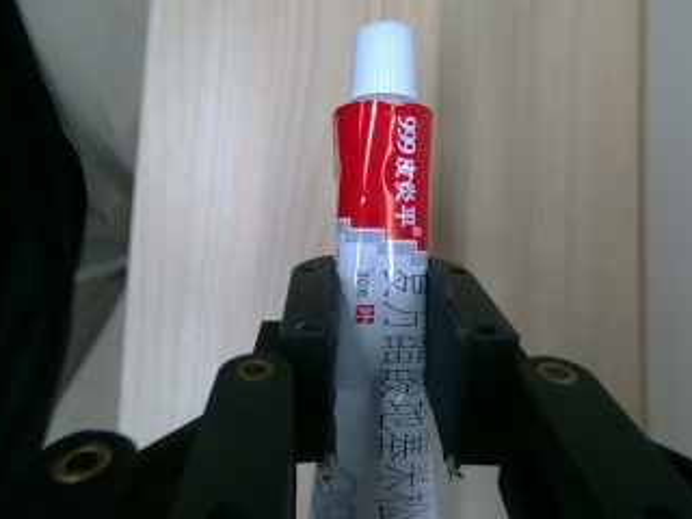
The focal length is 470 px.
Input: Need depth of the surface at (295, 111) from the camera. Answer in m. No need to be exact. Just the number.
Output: 0.16
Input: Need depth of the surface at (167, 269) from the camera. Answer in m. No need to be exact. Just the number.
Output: 0.16
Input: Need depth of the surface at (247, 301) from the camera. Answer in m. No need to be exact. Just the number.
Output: 0.16
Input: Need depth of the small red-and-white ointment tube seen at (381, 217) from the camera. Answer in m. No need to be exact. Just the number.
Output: 0.08
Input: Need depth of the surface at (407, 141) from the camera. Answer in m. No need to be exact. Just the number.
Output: 0.08
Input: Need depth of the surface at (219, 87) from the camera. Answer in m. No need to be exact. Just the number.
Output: 0.16
